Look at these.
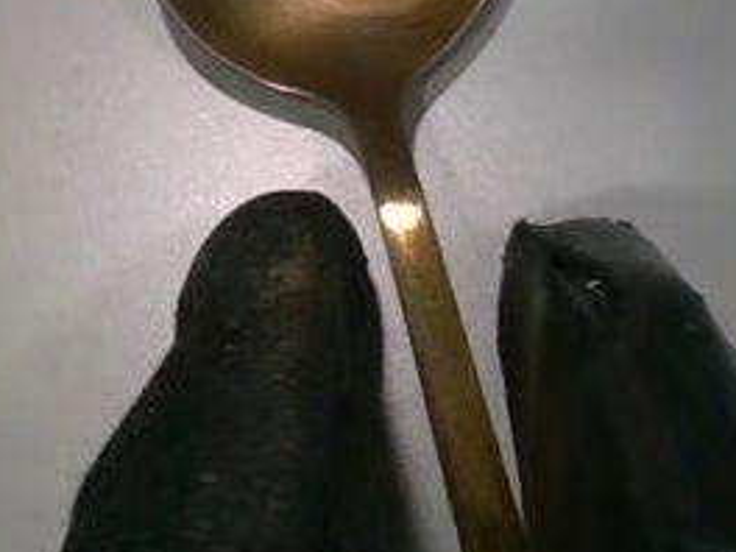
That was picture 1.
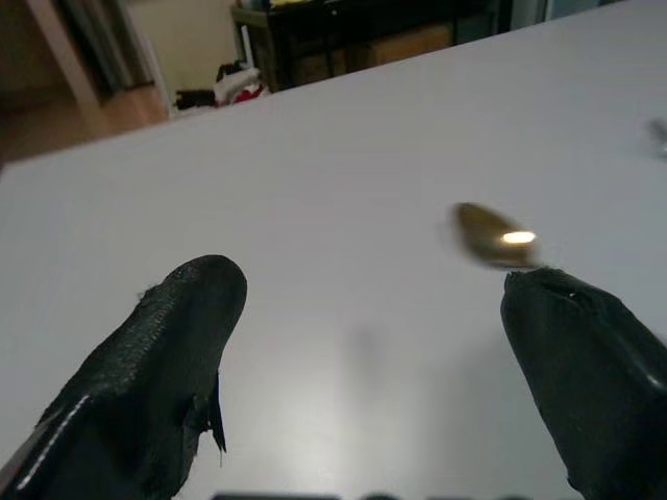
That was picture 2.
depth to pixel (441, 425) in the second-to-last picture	3.9 inches.
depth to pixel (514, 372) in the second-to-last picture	3.5 inches.
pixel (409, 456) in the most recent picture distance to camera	6.6 inches.
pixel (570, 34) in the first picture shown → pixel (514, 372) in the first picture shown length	1.8 inches.
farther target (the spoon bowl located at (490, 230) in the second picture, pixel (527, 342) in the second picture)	The spoon bowl located at (490, 230) in the second picture.
